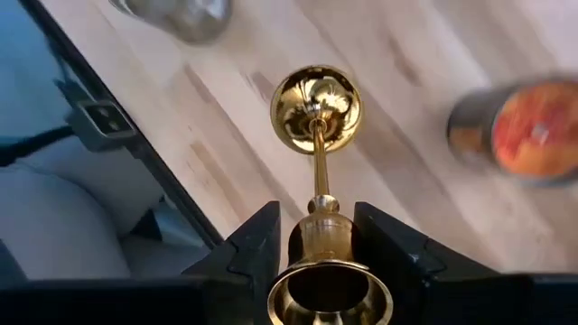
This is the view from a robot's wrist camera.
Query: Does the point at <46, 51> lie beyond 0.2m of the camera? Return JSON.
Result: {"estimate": true}
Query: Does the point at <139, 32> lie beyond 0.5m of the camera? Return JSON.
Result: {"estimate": false}
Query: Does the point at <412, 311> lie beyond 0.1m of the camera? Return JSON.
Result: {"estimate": false}
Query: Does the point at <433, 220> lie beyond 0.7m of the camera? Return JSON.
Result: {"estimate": false}
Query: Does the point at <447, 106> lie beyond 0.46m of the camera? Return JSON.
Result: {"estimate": false}
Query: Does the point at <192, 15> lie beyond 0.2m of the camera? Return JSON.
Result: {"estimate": true}
